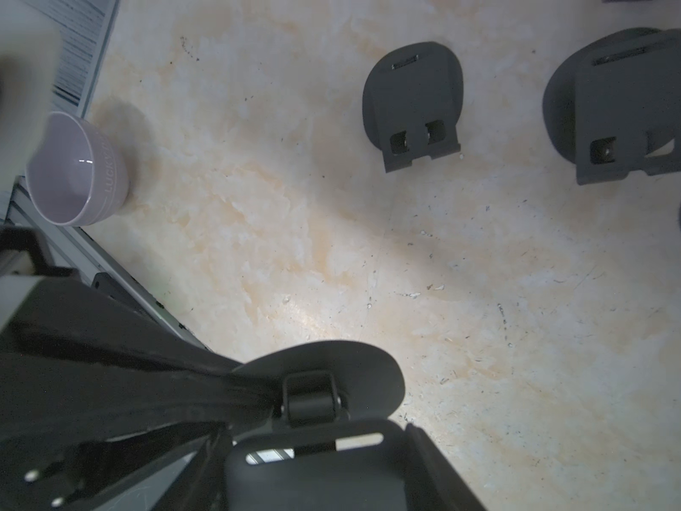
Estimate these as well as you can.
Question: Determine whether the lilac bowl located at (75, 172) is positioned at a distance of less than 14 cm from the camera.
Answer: No.

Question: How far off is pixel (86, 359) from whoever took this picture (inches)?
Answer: 2.7 in.

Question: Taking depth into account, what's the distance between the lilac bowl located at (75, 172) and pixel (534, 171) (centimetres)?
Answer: 49.0 cm.

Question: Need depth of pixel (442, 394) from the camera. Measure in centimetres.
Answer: 26.3 cm.

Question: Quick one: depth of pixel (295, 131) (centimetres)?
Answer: 29.0 cm.

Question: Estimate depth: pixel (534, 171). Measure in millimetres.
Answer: 237 mm.

